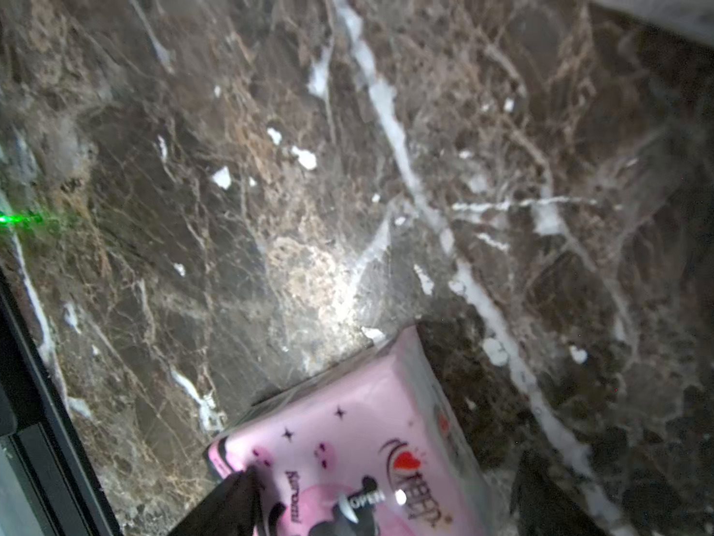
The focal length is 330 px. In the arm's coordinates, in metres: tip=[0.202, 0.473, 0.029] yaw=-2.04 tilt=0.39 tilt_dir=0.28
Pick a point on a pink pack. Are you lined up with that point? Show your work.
Pink pack: pixel (375, 498)
Where the gripper would land: (384, 482)
Gap right in the picture ≈ 0.002 m
Gap up in the picture ≈ 0.007 m, after correcting for the viewing angle (in raw pixels, the point is below the landing spot)
Picture right, in the arm's axes = (cos(yaw), sin(yaw)) = (cos(-2.04), sin(-2.04)) = (-0.452, -0.892)
Picture up, in the arm's axes = (-sin(yaw), cos(yaw)) = (0.892, -0.452)
Move = gap right · picture right + gap up · picture up = 0.002 · (-0.452, -0.892) + 0.007 · (0.892, -0.452) = (0.005, -0.005) m
New position = tip + move = (0.202, 0.473) + (0.005, -0.005) = (0.207, 0.468) m
Length of the move = √(0.005² + (-0.005)²) = 0.007 m
Lined up (within 0.02 m)? 0.007 < 0.02, so yes
